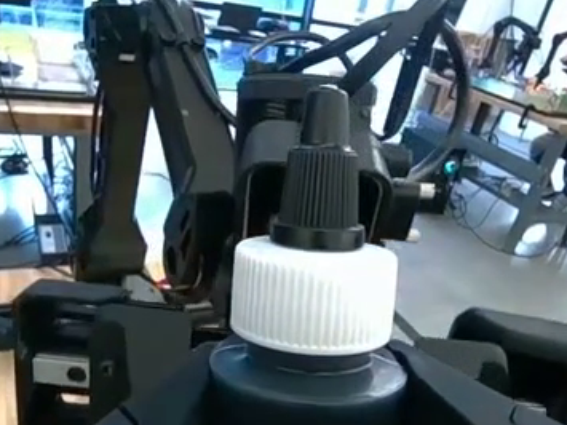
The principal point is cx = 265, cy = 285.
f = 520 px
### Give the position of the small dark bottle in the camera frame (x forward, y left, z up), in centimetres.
(8.2, -0.7, -1.6)

